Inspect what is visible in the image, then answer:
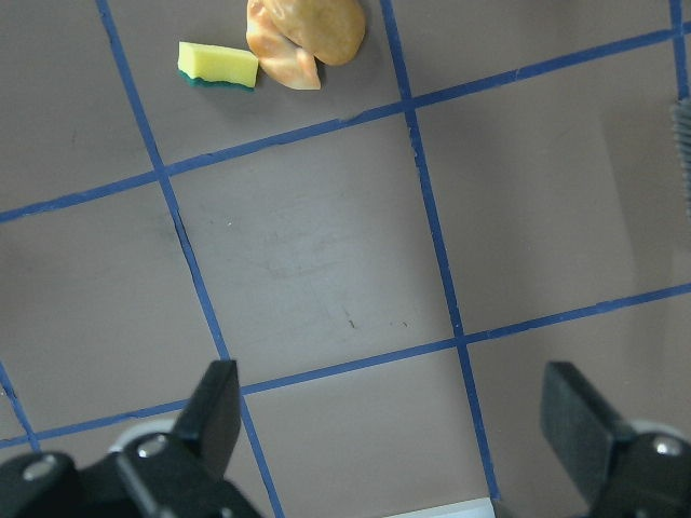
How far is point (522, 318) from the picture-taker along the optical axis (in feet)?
1.599

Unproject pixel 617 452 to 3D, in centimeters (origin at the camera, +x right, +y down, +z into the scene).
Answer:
(5.5, 4.0, 10.2)

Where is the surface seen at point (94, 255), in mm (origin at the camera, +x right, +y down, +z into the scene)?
(-250, -3, 487)

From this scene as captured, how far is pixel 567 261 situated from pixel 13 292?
546 millimetres

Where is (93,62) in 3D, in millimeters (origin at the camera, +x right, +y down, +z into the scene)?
(-230, -175, 445)

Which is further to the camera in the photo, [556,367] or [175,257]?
[175,257]

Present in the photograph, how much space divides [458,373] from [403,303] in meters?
0.091

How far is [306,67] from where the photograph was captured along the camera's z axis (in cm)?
40.9

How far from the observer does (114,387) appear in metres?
0.512

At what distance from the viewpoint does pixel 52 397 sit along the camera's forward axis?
0.516 m

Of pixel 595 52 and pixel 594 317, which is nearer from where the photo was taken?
pixel 595 52

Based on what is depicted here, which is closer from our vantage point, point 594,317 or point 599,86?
point 599,86

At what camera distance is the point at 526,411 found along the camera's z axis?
0.502m

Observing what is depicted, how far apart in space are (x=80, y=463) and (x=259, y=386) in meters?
0.213

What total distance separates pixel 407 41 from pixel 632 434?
40.5 centimetres

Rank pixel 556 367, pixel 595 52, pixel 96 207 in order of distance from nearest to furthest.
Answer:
pixel 556 367 < pixel 595 52 < pixel 96 207

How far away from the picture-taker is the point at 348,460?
0.517 meters

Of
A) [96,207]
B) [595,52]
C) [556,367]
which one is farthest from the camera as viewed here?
[96,207]

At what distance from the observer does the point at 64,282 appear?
0.495 meters

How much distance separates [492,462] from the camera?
51.2cm

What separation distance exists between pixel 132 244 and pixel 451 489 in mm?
407

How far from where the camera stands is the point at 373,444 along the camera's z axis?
513 millimetres

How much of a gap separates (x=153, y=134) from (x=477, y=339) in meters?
0.364
